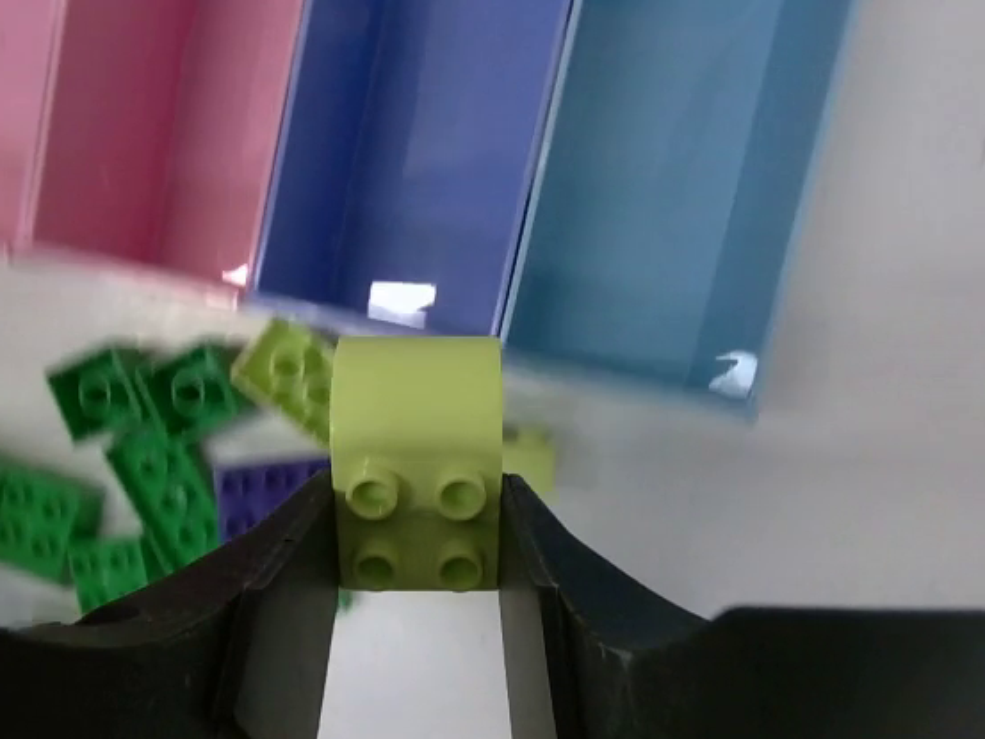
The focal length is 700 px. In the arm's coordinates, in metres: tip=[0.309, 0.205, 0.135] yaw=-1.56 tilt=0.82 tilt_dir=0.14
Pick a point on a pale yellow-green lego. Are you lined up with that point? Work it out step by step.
Pale yellow-green lego: at (415, 424)
Where the gripper would land if lowered straight down: (419, 490)
Error right in the picture: about 0.003 m
Error up in the picture: about 0.016 m
Picture right, in the arm's axes = (cos(yaw), sin(yaw)) = (cos(-1.56), sin(-1.56)) = (0.011, -1.000)
Picture up, in the arm's axes = (-sin(yaw), cos(yaw)) = (1.000, 0.011)
Move = error right * picture right + error up * picture up = 0.003 * (0.011, -1.000) + 0.016 * (1.000, 0.011) = (0.016, -0.003) m
Goal = tip + move = (0.309, 0.205) + (0.016, -0.003) = (0.325, 0.202) m
Distance to move = sqrt(0.016^2 + (-0.003)^2) = 0.016 m
Lined up (within 0.02 m)? 0.016 < 0.02, so yes
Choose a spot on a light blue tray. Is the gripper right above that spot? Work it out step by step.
Light blue tray: at (699, 157)
Where the gripper would land if lowered straight down: (419, 490)
Error right in the picture: about 0.081 m
Error up in the picture: about 0.102 m
Picture right, in the arm's axes = (cos(yaw), sin(yaw)) = (cos(-1.56), sin(-1.56)) = (0.011, -1.000)
Picture up, in the arm's axes = (-sin(yaw), cos(yaw)) = (1.000, 0.011)
Move = error right * picture right + error up * picture up = 0.081 * (0.011, -1.000) + 0.102 * (1.000, 0.011) = (0.103, -0.080) m
Goal = tip + move = (0.309, 0.205) + (0.103, -0.080) = (0.412, 0.125) m
Distance to move = sqrt(0.103^2 + (-0.080)^2) = 0.130 m
Lined up (within 0.02 m)? 0.130 >= 0.02, so no
